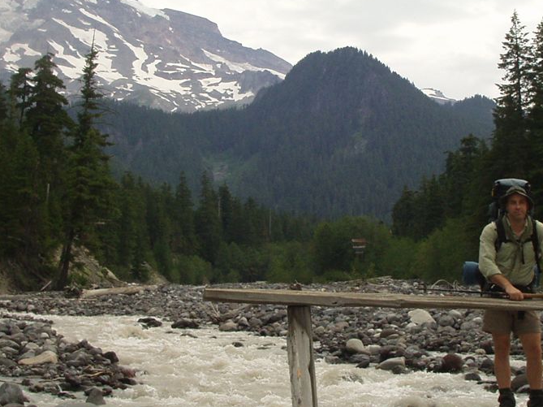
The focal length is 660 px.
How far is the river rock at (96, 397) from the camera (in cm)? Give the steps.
Edges: (85, 400), (104, 400)
True size ≈ 24.9 cm
Apparent size = 104 - 85 = 19 px
Depth = focal length * true size / apparent size = 660 * 24.9 / 19 = 864.9 cm
